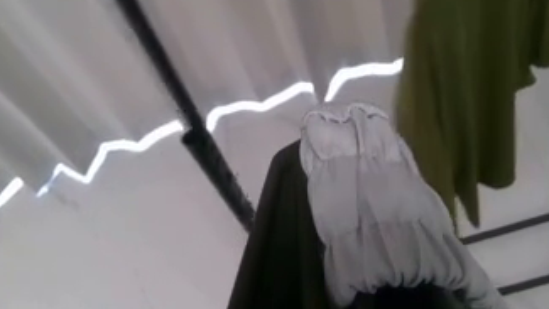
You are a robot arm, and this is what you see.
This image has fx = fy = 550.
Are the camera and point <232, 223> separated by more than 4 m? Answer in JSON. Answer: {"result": false}
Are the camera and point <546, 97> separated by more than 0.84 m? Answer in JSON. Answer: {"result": true}
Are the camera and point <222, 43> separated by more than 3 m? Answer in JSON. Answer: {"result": false}
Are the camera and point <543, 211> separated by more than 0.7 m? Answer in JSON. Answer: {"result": true}
